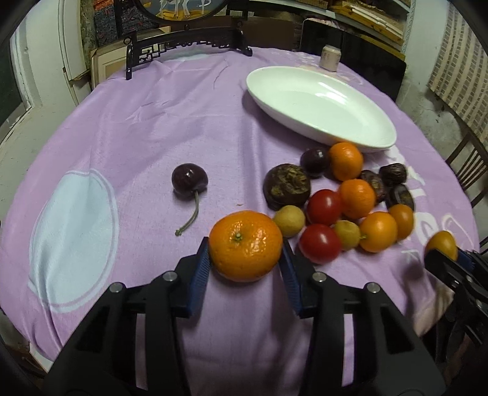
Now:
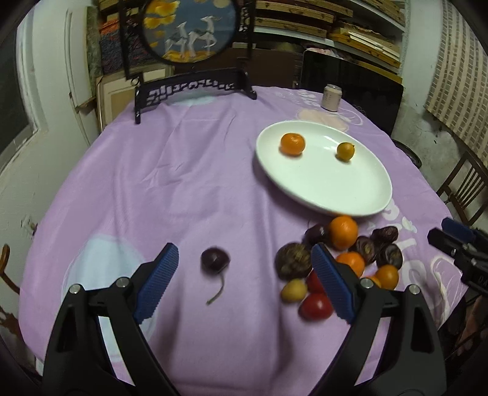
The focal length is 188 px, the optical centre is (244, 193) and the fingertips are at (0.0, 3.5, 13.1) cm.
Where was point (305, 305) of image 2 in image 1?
[304, 239]
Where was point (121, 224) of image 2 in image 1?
[97, 156]
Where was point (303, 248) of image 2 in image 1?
[298, 169]
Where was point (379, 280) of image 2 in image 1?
[394, 218]
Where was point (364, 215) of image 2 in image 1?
[367, 149]
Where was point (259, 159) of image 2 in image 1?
[249, 90]
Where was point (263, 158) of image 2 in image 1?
[254, 89]
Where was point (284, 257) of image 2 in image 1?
[274, 177]
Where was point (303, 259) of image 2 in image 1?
[297, 179]
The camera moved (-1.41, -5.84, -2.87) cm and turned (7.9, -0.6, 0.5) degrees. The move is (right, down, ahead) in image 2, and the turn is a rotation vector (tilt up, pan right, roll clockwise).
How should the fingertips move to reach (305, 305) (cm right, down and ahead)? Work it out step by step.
Same point in image 1: (304, 239)
Lens distortion: too large to triangulate
Estimated depth ≈ 14.8 cm
Right of the camera ≈ 5.9 cm
Down from the camera ≈ 10.6 cm
From the fingertips = (right, down, depth) - fingertips = (5.9, 10.6, 14.8) - (0.0, 3.5, 13.1) = (5.9, 7.1, 1.7) cm
Would the fingertips close on that exact spot? no
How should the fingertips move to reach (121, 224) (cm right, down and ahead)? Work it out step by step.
Same point in image 1: (97, 156)
Lens distortion: too large to triangulate
Estimated depth ≈ 20.7 cm
Right of the camera ≈ -16.1 cm
Down from the camera ≈ 4.1 cm
From the fingertips = (right, down, depth) - fingertips = (-16.1, 4.1, 20.7) - (0.0, 3.5, 13.1) = (-16.1, 0.6, 7.6) cm
Would the fingertips close on that exact spot? no
